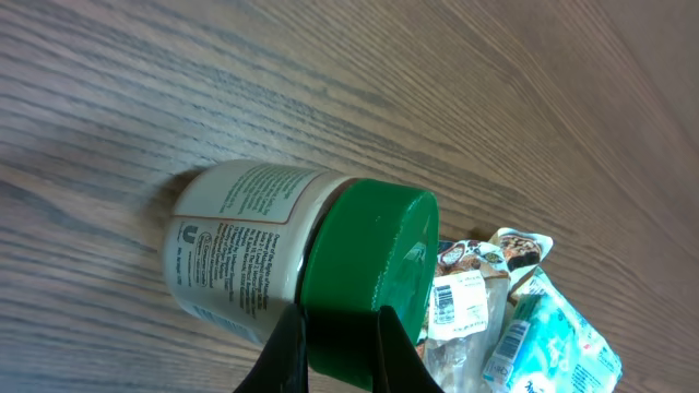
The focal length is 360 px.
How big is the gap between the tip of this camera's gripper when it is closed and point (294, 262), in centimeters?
2.2

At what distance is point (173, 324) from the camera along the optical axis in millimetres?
168

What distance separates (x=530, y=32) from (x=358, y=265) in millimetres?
337

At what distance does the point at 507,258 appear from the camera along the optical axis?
10.19 inches

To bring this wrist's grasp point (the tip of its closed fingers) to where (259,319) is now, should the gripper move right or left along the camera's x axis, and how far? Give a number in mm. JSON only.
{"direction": "left", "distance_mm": 25}

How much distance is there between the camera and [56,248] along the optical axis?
5.72 inches

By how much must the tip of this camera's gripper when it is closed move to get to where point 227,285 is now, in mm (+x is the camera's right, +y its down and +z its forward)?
(-35, -8, 11)

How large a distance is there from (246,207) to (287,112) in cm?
10.2

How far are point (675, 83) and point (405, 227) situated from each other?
66.2 cm

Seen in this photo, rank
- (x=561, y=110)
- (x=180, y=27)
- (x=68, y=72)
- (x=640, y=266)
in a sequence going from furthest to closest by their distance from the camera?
(x=640, y=266) > (x=561, y=110) > (x=180, y=27) > (x=68, y=72)

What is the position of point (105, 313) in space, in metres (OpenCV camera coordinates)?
(-0.106, 0.052, 0.154)

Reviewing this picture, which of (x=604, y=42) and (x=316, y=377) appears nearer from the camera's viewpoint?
(x=316, y=377)

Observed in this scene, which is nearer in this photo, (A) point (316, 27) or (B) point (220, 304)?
(B) point (220, 304)

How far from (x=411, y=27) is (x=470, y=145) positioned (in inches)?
3.94

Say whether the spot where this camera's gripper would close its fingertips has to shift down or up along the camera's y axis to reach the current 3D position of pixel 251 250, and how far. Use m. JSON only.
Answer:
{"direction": "up", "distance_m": 0.019}

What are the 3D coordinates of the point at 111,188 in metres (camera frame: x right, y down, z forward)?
(-0.104, -0.003, 0.156)

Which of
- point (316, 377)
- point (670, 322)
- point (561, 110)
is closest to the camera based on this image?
point (316, 377)

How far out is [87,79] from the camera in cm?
15.1

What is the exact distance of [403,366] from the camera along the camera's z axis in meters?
0.063

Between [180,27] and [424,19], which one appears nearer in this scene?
[180,27]

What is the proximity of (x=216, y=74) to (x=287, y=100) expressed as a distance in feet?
0.129

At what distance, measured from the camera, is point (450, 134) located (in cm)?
27.0

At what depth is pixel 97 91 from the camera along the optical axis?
6.02 inches

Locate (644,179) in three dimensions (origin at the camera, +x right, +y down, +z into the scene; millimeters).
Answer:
(398, -21, 468)

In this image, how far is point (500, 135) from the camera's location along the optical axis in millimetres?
302

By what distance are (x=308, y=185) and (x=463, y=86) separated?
0.214 m

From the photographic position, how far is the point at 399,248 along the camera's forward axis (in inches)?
3.66
